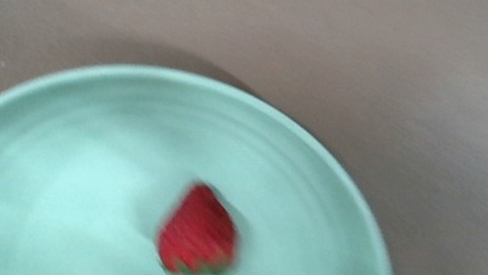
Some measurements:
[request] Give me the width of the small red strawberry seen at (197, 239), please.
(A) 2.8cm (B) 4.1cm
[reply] (A)
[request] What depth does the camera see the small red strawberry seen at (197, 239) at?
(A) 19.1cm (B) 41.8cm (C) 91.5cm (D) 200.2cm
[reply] (A)
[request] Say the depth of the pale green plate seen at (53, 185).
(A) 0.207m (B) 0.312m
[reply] (A)
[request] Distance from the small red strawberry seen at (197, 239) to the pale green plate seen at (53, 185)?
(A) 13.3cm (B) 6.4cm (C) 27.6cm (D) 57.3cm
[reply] (B)
